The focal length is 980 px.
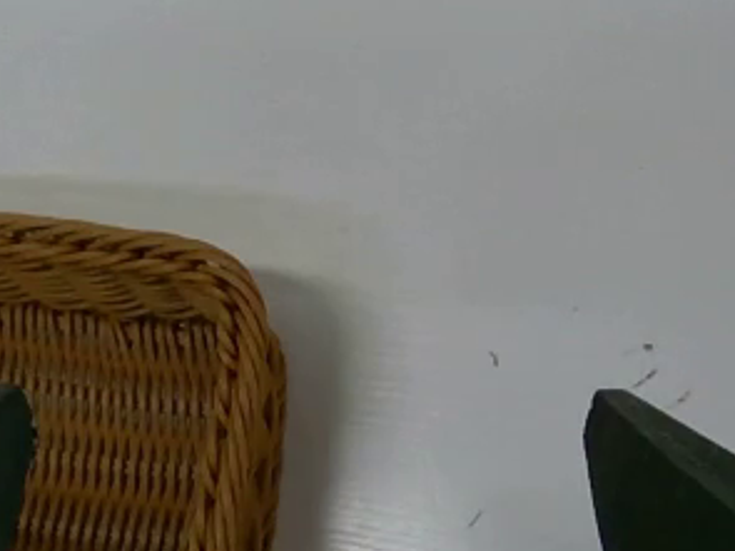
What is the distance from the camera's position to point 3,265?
1.242 ft

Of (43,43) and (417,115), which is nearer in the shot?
(417,115)

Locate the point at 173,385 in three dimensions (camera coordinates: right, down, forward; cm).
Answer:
(-7.7, 4.4, 38.7)

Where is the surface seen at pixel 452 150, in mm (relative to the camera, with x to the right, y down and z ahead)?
(34, -51, 401)

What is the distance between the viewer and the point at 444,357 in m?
0.377

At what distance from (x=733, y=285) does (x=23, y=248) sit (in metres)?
0.263

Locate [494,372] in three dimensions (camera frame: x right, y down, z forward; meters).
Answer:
(0.048, 0.037, 0.372)

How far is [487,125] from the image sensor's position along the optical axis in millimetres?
401

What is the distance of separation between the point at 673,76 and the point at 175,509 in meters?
0.259

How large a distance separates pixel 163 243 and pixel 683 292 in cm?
19.1

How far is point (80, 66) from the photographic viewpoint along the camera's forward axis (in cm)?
45.4

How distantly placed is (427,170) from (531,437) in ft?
0.379

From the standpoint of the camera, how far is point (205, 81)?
0.436 m

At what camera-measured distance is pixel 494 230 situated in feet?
1.272

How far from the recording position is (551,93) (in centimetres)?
39.9

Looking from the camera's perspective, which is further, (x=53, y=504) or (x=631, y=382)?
(x=53, y=504)

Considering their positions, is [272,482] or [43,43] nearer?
[272,482]

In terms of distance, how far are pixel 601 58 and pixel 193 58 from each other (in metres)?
0.179

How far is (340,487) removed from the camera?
14.63 inches

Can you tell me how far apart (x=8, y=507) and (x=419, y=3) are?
0.330 metres

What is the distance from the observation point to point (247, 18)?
1.448ft

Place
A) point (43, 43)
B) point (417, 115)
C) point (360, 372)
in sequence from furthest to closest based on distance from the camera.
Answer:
1. point (43, 43)
2. point (417, 115)
3. point (360, 372)

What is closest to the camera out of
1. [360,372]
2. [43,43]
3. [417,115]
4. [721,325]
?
[721,325]
